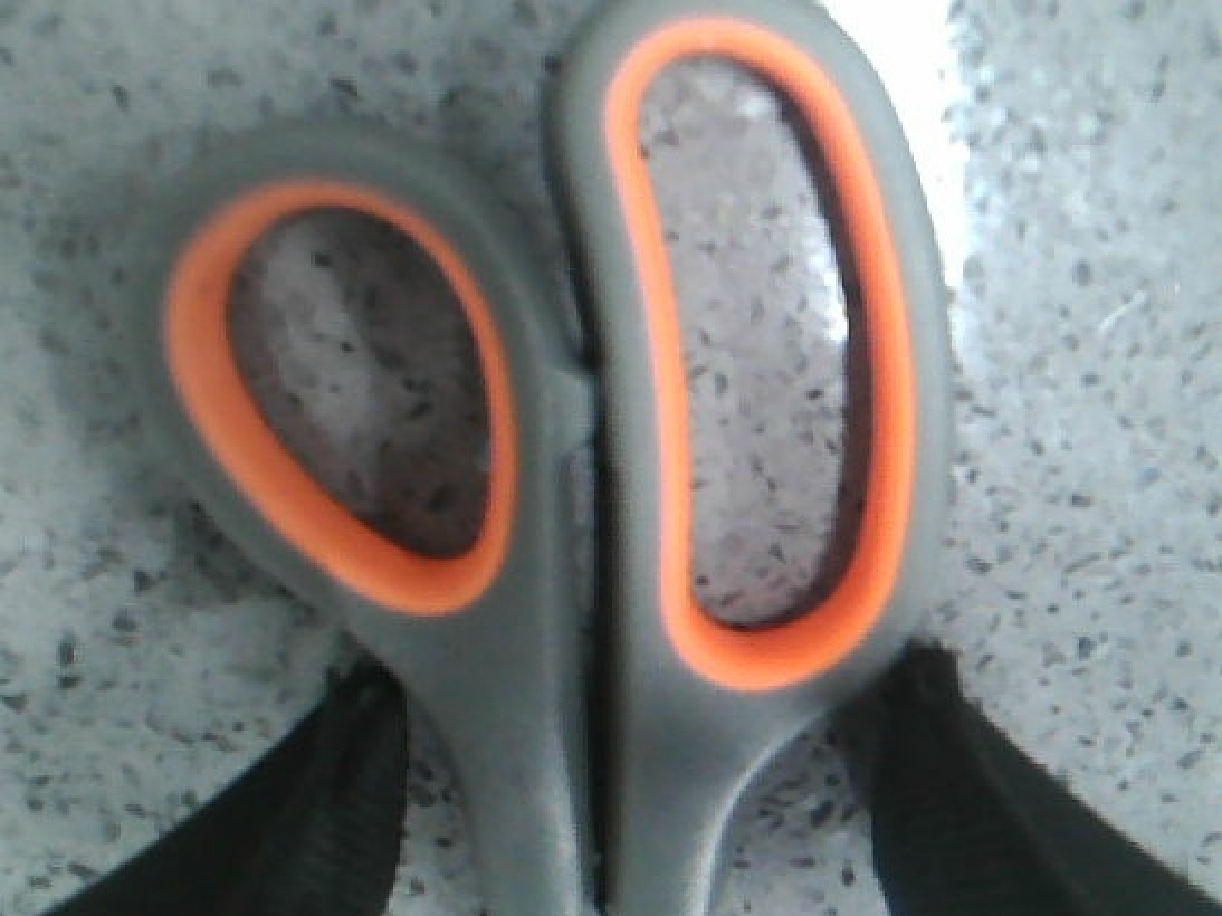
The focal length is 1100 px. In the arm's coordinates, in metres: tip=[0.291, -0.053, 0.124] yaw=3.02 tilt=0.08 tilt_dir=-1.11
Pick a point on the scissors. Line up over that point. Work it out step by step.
Scissors: at (606, 762)
Going straight down, the gripper lands at: (641, 751)
Gap right in the picture ≈ -0.004 m
Gap up in the picture ≈ -0.002 m
Picture right, in the arm's axes = (cos(yaw), sin(yaw)) = (cos(3.02), sin(3.02)) = (-0.993, 0.121)
Picture up, in the arm's axes = (-sin(yaw), cos(yaw)) = (-0.121, -0.993)
Move = gap right · picture right + gap up · picture up = -0.004 · (-0.993, 0.121) + (-0.002) · (-0.121, -0.993) = (0.004, 0.002) m
Target = tip + move = (0.291, -0.053) + (0.004, 0.002) = (0.295, -0.051) m
Distance to move = √(0.004² + 0.002²) = 0.004 m
Lined up already (within 0.02 m)? 0.004 < 0.02, so yes
